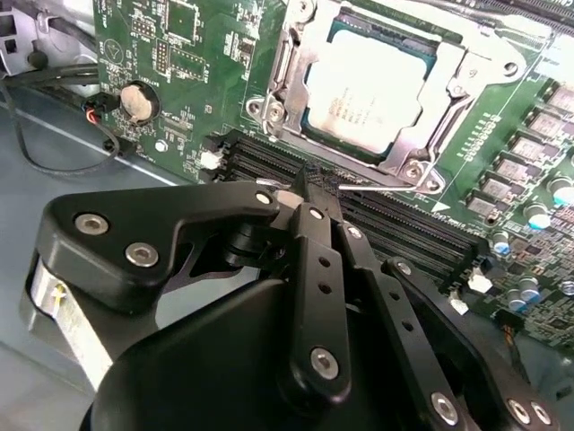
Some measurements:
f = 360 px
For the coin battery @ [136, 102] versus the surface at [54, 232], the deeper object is the coin battery @ [136, 102].
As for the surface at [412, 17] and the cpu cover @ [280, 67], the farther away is the cpu cover @ [280, 67].
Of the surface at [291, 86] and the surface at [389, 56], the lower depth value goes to the surface at [389, 56].
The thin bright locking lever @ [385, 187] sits 17.6 cm from the camera.
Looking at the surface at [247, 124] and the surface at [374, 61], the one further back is the surface at [247, 124].
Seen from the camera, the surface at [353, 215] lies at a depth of 19.0 cm.
